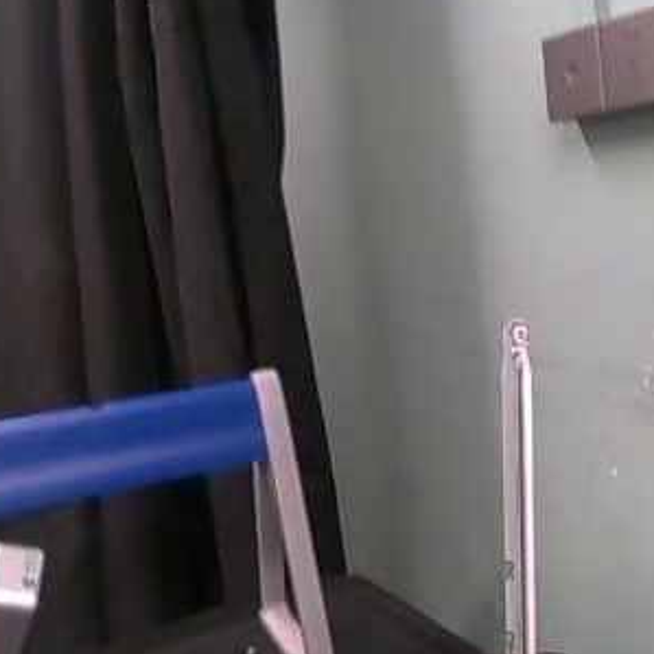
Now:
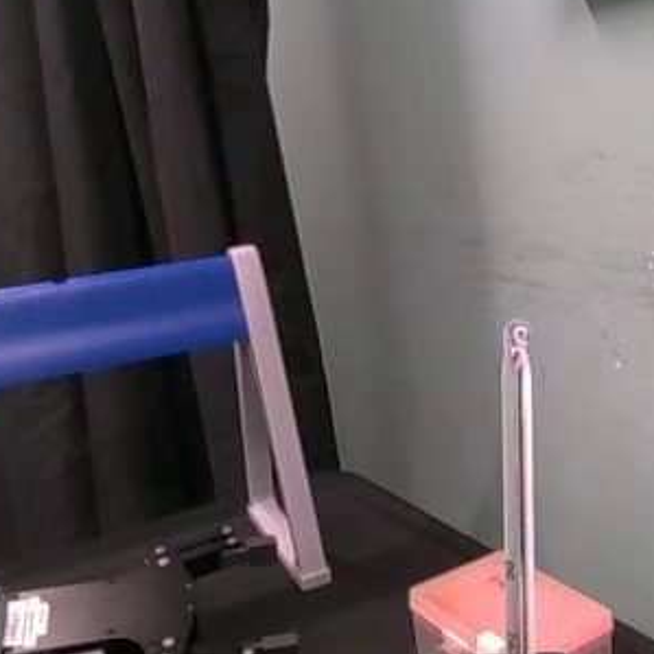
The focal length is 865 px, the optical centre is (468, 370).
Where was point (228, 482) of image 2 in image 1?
[238, 585]
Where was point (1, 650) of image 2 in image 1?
out of view
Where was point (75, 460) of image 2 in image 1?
[85, 556]
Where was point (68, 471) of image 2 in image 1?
[79, 567]
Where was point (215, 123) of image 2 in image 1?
[235, 241]
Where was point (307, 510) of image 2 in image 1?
[319, 619]
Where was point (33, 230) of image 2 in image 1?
[55, 334]
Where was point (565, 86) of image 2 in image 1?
[564, 212]
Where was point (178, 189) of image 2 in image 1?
[198, 302]
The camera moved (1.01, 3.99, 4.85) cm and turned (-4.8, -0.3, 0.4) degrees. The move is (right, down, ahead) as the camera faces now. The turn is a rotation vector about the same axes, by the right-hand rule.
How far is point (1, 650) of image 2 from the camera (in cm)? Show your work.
Same point in image 1: out of view, so can't triangulate
Estimated depth ≈ 43.9 cm
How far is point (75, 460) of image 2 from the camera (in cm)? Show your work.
Same point in image 1: (85, 556)
Lens distortion: small
With the camera's turn undone = (85, 556) rotated by (4.8, 0.3, -0.4) degrees = (97, 484)
Shift in y = 484 − 460 = 24 px
Pixels from centre = 484 − 370 = 114 px
Depth = (focal length × move down − pixels from centre × move ahead) / shift = (865 × 3.99 − 114 × 4.85) / 24 = (3451.35 − 552.9) / 24 = 2898.45 / 24 = 120.8 cm
